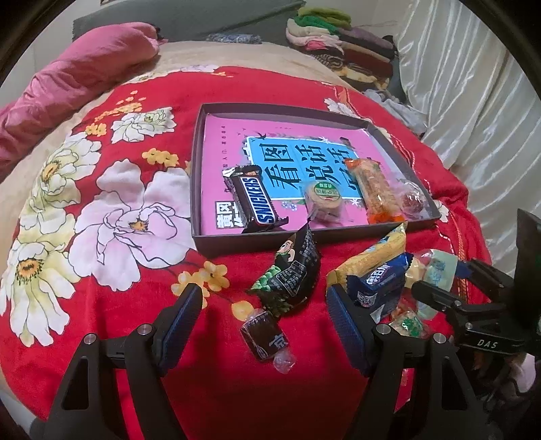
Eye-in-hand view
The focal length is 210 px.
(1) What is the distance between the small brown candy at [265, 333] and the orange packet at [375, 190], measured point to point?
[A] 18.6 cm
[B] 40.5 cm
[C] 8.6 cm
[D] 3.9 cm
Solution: A
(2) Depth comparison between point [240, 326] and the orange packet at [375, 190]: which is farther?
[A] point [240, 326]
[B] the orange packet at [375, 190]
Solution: B
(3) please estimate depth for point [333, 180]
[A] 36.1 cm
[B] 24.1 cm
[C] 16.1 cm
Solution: B
